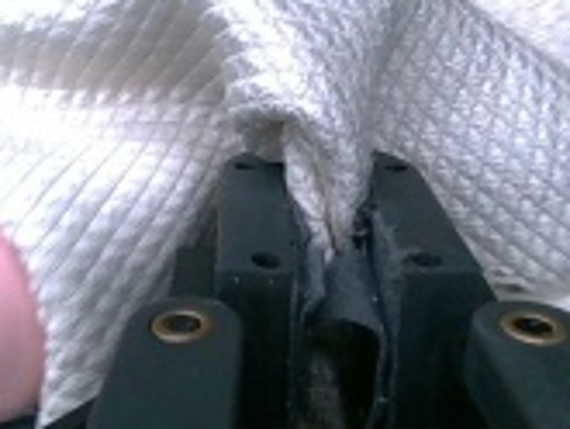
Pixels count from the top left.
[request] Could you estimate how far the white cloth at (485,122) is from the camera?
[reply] 13.8 centimeters
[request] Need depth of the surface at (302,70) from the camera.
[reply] 10.2 centimeters
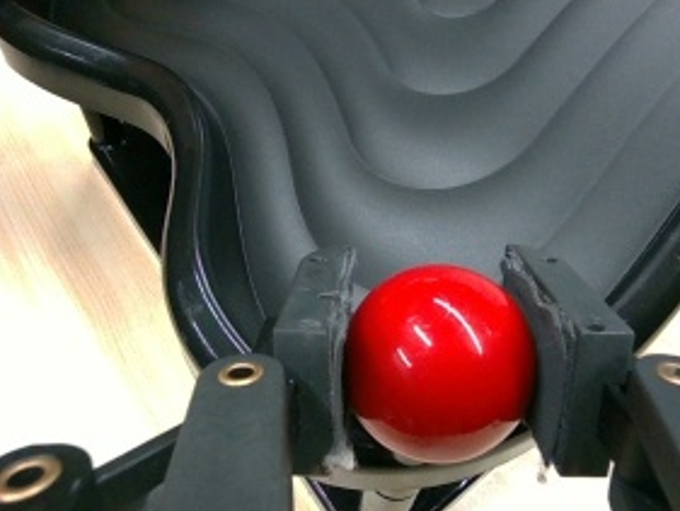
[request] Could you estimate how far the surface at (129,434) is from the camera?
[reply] 21.8 centimeters
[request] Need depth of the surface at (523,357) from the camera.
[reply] 8.1 centimeters
